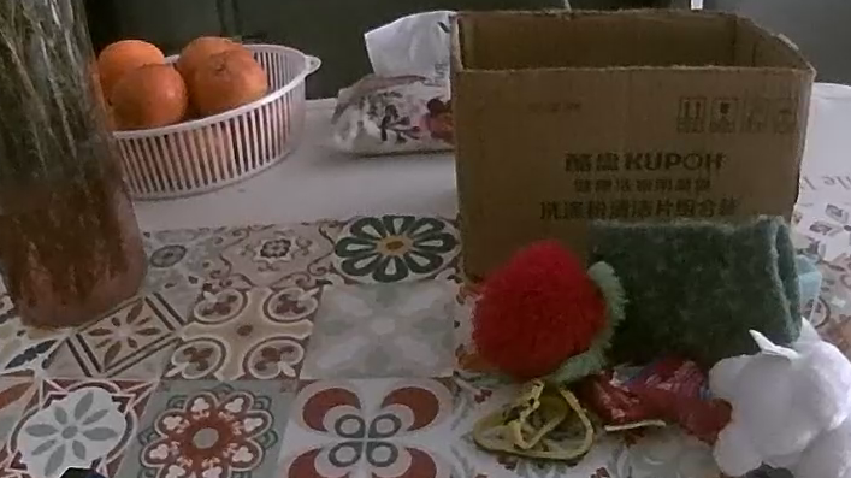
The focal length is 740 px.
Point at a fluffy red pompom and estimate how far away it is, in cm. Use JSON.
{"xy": [538, 307], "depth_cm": 38.1}
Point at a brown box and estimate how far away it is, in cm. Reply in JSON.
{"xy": [631, 117], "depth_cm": 43.3}
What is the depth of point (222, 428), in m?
0.410
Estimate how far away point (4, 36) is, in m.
0.393
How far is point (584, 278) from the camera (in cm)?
39.6
